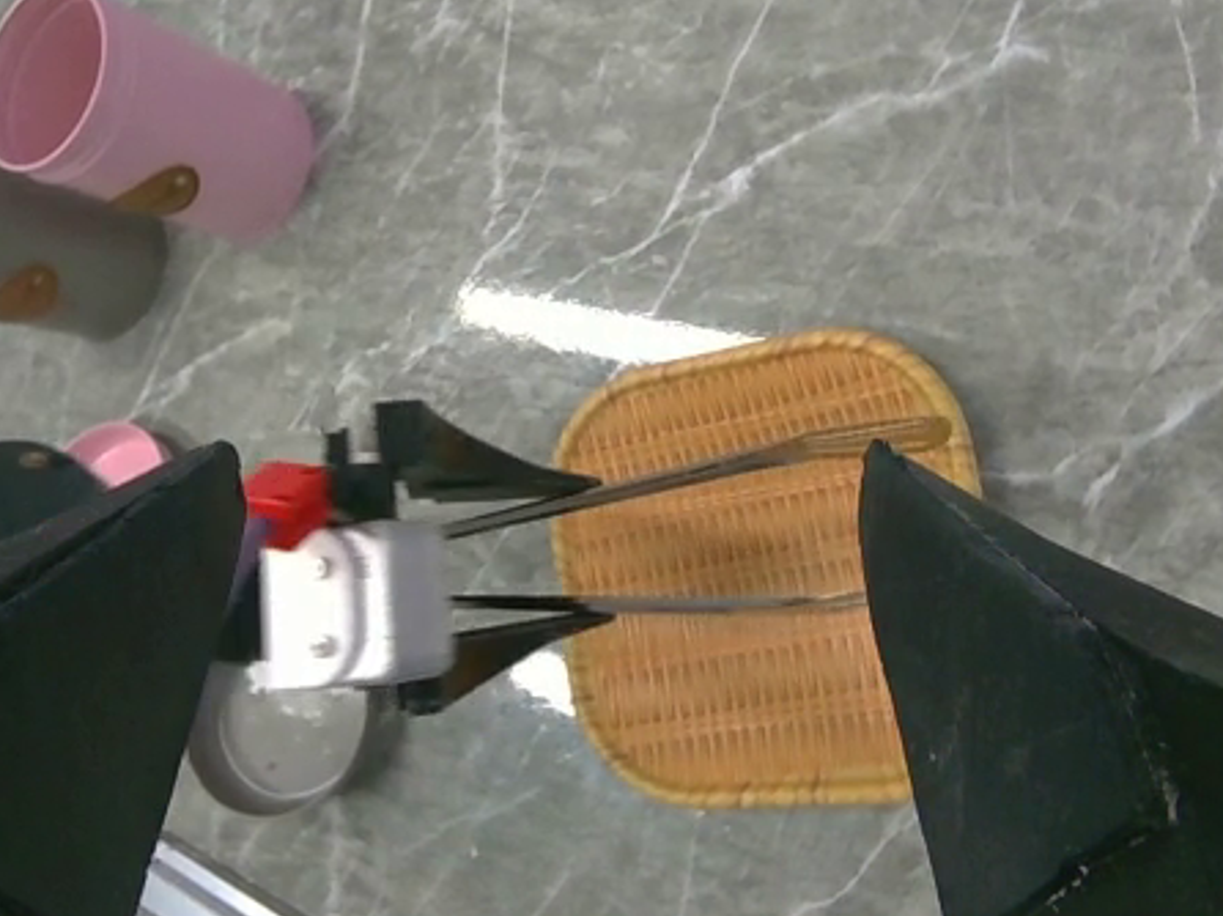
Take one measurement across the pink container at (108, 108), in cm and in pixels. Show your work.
Physical size ≈ 9.8 cm
Opposite edges: (117, 203), (174, 34)
Size in the image = √((174 - 117)² + (203 - 34)²) = 178 px
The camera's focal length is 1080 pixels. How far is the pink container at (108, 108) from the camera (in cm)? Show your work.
Depth = focal length · physical size / size in the image = 1080 · 9.8 / 178 = 59.5 cm
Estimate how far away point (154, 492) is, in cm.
12.1
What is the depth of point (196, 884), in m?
0.621
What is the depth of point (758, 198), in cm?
53.2
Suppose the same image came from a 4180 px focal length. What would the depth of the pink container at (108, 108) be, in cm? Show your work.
Depth = focal length · physical size / size in the image = 4180 · 9.8 / 178 = 230.1 cm
